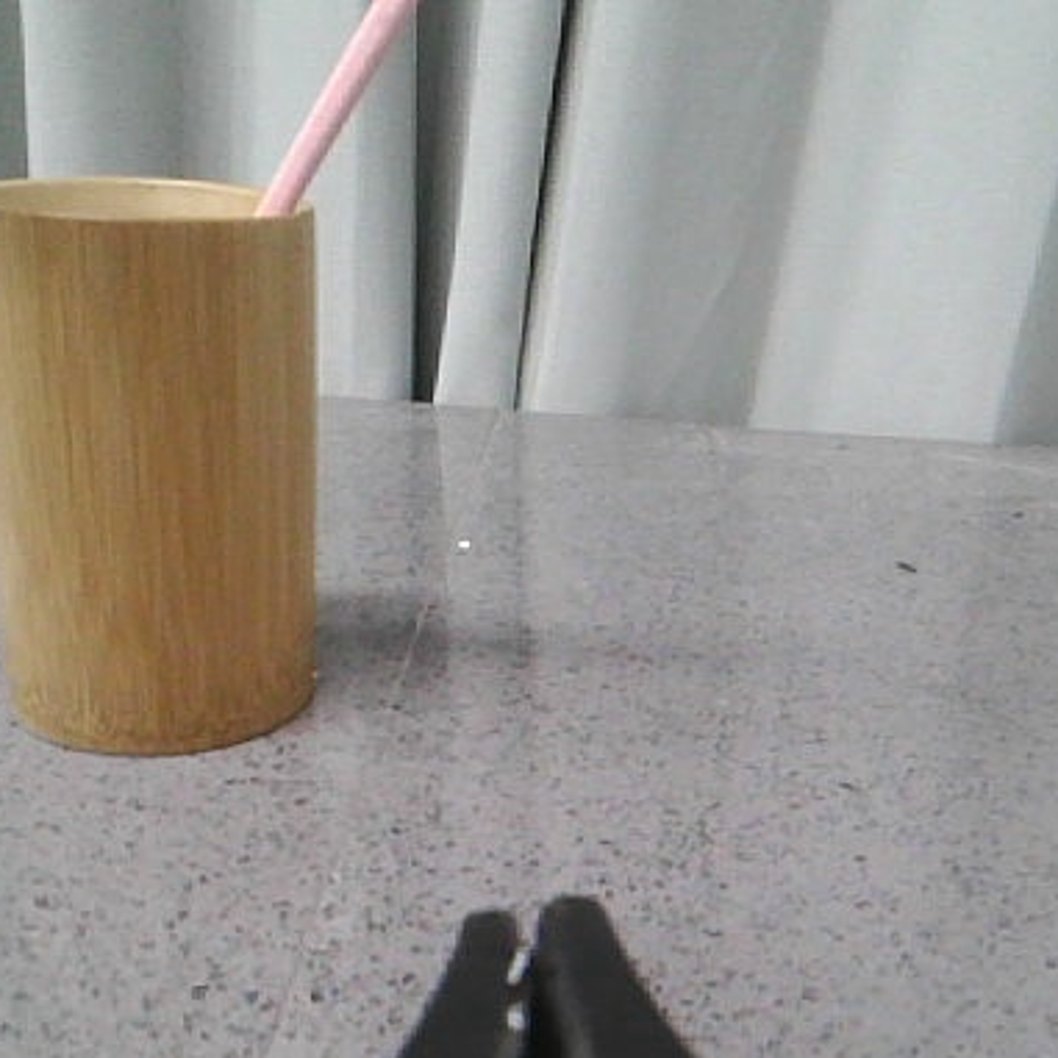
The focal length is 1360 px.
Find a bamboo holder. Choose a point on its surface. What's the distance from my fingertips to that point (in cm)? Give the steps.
Where the fingertips would meet: at (564, 1009), depth ≈ 11.7 cm
Bamboo holder: at (134, 312), depth ≈ 29.5 cm
Forward = object depth − fingertip depth = 29.5 − 11.7 = 17.8 cm
Right of the fingertips ≈ -8.8 cm
Down from the fingertips ≈ -10.1 cm
Distance = √(forward² + right² + down²) = √(17.8² + (-8.8)² + (-10.1)²) = 22.3 cm
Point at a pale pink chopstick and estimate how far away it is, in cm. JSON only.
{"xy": [351, 62], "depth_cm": 30.0}
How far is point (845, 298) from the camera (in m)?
0.681
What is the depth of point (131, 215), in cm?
35.5
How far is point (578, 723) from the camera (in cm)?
37.2
